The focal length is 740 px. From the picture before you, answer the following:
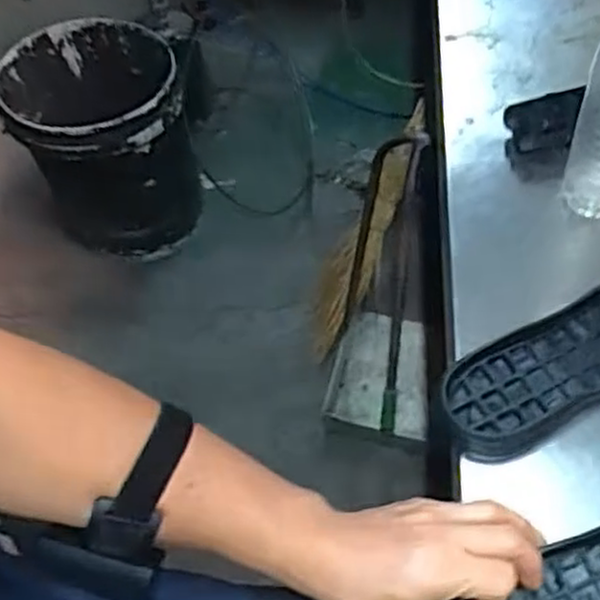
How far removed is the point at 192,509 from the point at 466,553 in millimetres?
161

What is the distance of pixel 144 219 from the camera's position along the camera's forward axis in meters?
1.591

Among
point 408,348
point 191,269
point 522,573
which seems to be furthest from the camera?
point 191,269

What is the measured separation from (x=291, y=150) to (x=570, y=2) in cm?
104.0

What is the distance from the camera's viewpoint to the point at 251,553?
42.1cm

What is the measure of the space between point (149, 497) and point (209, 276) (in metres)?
1.222

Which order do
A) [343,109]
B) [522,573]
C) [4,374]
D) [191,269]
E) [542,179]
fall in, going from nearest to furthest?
1. [4,374]
2. [522,573]
3. [542,179]
4. [191,269]
5. [343,109]

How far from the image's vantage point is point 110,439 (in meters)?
0.410

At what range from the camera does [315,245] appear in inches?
62.81

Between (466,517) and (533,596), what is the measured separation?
82 mm

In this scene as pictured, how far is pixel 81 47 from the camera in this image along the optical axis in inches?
59.90

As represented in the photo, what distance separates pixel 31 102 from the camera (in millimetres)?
1482

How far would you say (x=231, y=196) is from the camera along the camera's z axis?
171.7cm

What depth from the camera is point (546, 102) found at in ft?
2.366

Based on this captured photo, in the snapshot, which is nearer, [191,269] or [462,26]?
[462,26]

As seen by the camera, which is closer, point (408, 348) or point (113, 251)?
point (408, 348)

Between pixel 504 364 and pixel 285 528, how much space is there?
0.778 ft

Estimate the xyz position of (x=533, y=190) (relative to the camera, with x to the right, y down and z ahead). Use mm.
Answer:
(223, -105, 689)

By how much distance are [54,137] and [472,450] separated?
1044 mm

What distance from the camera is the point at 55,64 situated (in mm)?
1535

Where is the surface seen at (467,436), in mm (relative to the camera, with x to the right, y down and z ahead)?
(124, 102, 534)

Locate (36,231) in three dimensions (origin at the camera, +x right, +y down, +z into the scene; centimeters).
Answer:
(-54.4, -14.0, 169.1)
